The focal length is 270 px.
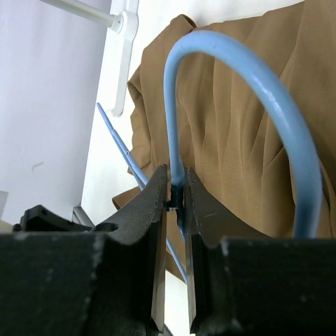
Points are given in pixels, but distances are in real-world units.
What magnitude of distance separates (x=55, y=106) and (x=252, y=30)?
597mm

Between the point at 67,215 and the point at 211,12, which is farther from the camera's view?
the point at 67,215

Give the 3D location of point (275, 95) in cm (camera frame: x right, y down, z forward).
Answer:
(2.8, -1.9, 7.1)

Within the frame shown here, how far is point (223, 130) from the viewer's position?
305 millimetres

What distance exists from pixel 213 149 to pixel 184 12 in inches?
9.46

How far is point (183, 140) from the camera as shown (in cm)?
37.8

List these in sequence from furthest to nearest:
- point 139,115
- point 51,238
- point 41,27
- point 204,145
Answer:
point 41,27 → point 139,115 → point 204,145 → point 51,238

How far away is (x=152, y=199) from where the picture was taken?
0.324 feet

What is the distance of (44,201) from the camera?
2.530 feet

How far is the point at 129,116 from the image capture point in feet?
1.788

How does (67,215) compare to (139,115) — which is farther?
(67,215)

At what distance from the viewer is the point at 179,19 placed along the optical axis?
0.394 m

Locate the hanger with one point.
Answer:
[303,169]

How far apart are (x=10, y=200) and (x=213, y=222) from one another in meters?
0.774

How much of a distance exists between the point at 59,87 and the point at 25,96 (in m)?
0.086

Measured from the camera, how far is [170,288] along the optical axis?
383 millimetres

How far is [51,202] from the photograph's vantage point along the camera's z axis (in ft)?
2.565

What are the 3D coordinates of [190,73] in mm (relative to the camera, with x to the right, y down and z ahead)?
(26, -124, 356)
